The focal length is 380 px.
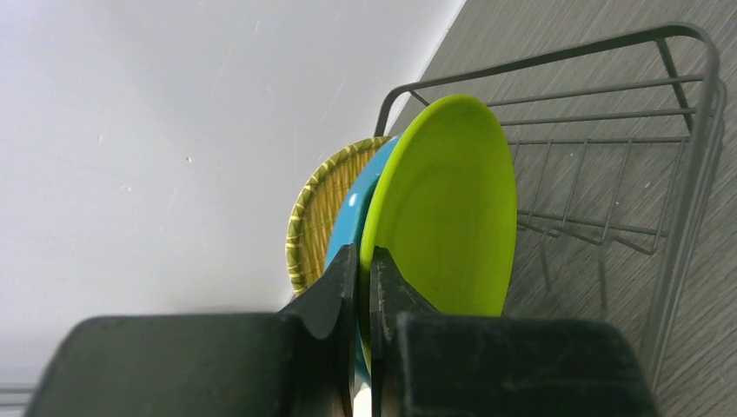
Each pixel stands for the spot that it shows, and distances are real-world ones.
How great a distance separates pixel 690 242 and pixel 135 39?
53.8 centimetres

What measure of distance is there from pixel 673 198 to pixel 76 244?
2.192ft

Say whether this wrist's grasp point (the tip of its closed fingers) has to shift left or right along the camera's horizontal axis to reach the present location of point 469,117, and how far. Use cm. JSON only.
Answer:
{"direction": "right", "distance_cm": 5.3}

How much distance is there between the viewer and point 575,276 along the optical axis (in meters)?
0.281

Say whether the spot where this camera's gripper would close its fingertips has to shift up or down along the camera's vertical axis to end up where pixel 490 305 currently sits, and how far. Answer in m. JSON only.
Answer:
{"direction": "down", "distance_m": 0.039}

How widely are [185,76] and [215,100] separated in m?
0.042

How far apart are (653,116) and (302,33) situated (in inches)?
14.95

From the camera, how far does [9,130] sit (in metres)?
0.422

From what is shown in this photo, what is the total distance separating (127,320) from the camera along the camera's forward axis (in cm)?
3.4

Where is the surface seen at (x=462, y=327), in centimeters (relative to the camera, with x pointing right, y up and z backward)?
(0.8, -1.1, -3.4)

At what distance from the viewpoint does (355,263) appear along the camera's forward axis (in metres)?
0.125

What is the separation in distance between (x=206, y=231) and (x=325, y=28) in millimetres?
341

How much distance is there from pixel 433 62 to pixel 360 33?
0.340 ft

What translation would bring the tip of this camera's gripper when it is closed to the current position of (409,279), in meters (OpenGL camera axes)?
(0.022, -0.014, -0.024)

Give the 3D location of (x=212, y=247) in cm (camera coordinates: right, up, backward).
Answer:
(-24.6, -5.9, -58.9)

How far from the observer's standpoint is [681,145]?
24.6 cm

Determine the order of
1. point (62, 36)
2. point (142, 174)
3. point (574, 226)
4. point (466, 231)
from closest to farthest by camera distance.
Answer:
point (466, 231) < point (574, 226) < point (62, 36) < point (142, 174)

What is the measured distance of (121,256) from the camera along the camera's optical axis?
548 millimetres

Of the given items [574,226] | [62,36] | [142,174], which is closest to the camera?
[574,226]

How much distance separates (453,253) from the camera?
0.202m

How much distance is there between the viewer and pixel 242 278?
2.100 feet

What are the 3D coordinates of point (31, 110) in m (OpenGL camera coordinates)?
(-0.381, 0.112, -0.419)

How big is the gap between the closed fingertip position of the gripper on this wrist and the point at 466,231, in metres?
0.083

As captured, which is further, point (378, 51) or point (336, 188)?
point (378, 51)

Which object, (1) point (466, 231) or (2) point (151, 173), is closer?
(1) point (466, 231)

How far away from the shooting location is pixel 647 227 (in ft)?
0.825

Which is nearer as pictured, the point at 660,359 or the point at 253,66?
the point at 660,359
